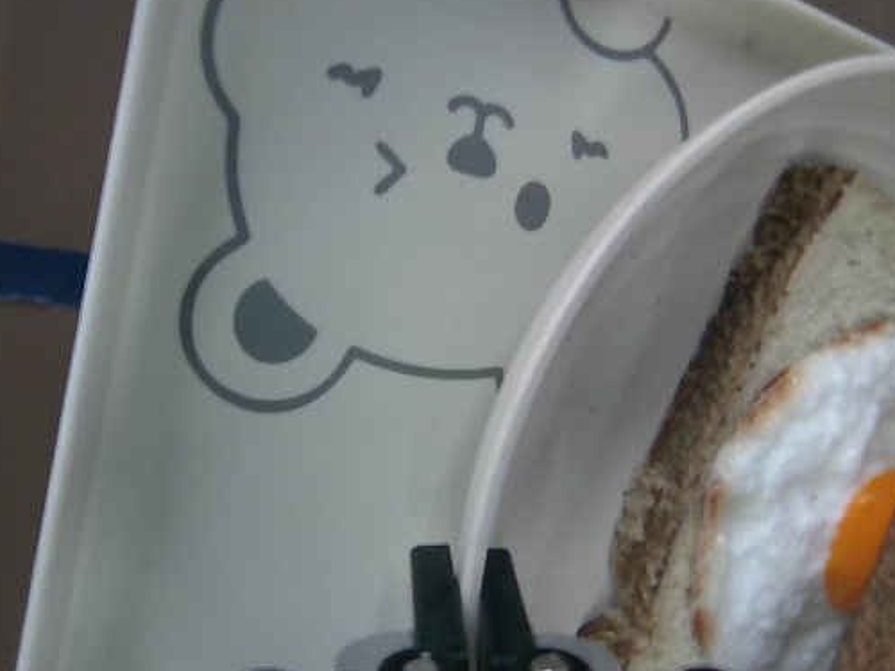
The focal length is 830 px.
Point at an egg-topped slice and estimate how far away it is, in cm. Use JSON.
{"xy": [808, 480], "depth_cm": 16.5}
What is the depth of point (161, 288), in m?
0.15
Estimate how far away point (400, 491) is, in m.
0.18
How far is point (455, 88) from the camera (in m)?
0.17
